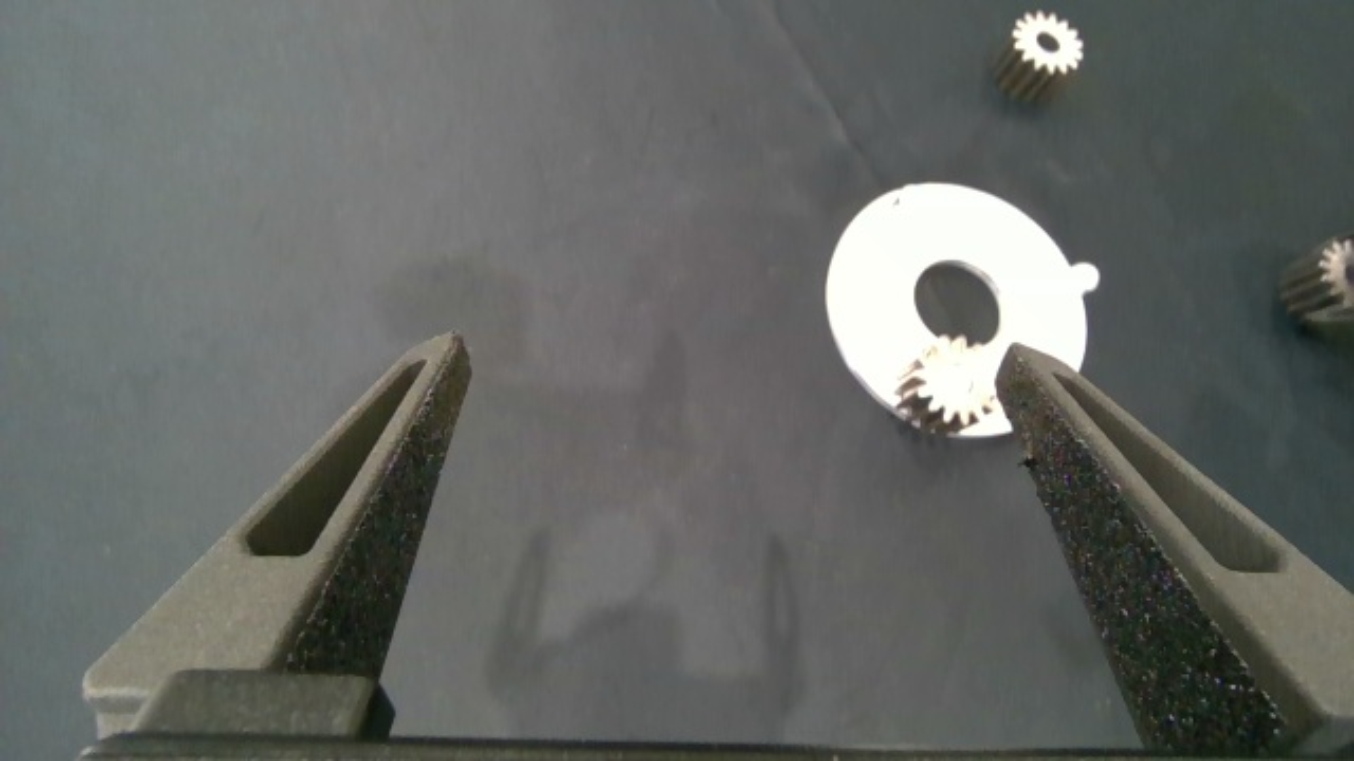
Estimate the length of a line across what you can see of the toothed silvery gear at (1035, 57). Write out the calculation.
Physical span ≈ 4.0 cm
Edge pixels: (1007, 43), (1071, 75)
Span in the image = √((1071 - 1007)² + (75 - 43)²) = 72 px
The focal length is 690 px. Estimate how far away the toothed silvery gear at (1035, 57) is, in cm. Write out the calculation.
Depth = focal length · physical span / span in the image = 690 · 4.0 / 72 = 38.3 cm
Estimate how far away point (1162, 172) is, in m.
0.402
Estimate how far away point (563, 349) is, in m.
0.323
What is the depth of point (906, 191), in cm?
36.3
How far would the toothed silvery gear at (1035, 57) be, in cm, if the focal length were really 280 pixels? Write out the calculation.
Depth = focal length · physical span / span in the image = 280 · 4.0 / 72 = 15.6 cm
